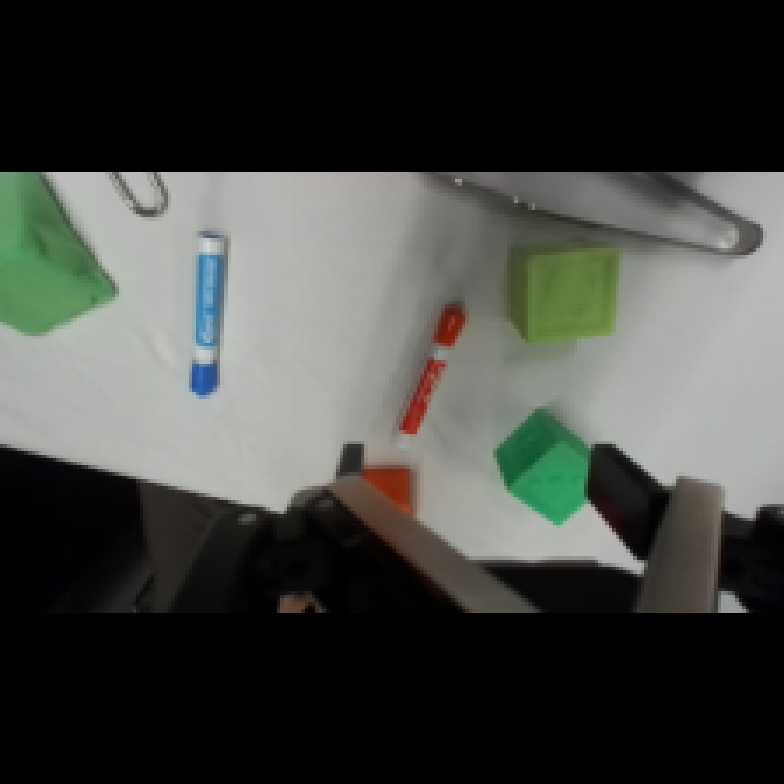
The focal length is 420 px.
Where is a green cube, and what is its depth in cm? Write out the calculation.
Pixel: (544, 467)
Edge pixels: (514, 435), (583, 504)
Span in pixels = √((583 - 514)² + (504 - 435)²) = 98 px
Actual span ≈ 7.2 cm
Distance from the camera = focal length · actual span / span in pixels = 420 · 7.2 / 98 = 30.9 cm
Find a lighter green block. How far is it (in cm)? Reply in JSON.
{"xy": [565, 292], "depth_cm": 26.0}
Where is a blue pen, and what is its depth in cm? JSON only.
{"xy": [208, 313], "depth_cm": 29.9}
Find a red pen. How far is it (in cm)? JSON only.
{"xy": [432, 372], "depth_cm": 31.9}
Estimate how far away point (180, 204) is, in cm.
28.8
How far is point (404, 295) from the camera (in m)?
0.311
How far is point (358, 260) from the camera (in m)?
0.301
